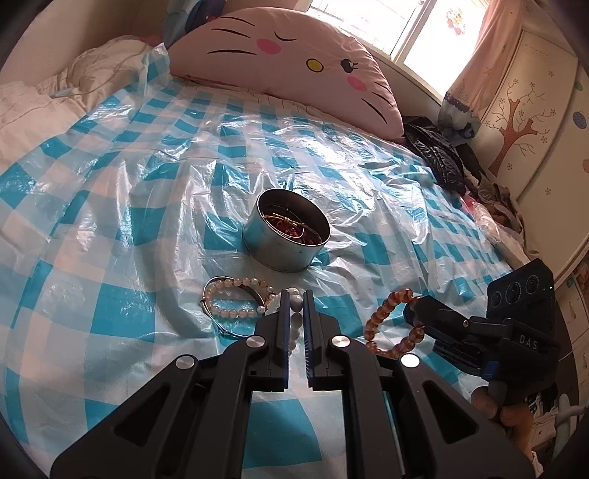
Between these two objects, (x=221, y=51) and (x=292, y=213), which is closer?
(x=292, y=213)

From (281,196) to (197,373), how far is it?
25.7cm

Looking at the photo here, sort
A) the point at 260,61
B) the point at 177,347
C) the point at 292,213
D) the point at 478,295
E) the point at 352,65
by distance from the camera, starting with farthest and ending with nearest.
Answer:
the point at 352,65 > the point at 260,61 > the point at 478,295 > the point at 292,213 > the point at 177,347

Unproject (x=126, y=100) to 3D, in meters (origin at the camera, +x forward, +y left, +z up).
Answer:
(0.342, 0.384, 0.321)

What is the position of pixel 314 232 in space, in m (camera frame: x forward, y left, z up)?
(0.302, -0.029, 0.010)

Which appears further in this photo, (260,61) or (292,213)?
(260,61)

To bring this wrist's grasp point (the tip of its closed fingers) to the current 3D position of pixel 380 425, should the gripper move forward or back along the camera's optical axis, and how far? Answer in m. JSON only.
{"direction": "back", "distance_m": 0.089}

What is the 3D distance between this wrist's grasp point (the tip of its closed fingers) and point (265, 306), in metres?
0.093

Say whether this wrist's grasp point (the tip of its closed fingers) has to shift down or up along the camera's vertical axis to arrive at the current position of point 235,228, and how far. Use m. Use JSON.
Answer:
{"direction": "up", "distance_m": 0.049}

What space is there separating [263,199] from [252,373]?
0.751 feet

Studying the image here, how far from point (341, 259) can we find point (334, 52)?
2.927 feet

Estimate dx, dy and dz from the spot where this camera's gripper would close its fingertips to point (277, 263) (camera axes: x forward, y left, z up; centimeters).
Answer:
(12.7, 1.7, 0.8)

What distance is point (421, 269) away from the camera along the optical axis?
13.69 inches

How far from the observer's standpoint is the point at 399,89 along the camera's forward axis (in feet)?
3.268

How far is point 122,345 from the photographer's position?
0.122 meters

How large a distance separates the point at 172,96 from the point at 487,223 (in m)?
1.252

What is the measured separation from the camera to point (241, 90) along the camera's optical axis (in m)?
0.721

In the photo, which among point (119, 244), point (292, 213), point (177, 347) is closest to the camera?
point (177, 347)

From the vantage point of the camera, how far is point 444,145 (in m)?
0.928

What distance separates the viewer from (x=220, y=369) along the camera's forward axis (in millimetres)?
65

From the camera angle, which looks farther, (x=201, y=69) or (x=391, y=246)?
(x=201, y=69)

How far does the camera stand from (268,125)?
0.606m

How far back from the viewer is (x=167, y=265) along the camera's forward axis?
191 mm

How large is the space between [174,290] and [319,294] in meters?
0.156

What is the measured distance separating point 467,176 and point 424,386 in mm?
1514

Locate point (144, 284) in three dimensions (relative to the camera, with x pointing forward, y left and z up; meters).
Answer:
(0.176, 0.138, -0.042)

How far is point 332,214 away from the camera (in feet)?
1.224
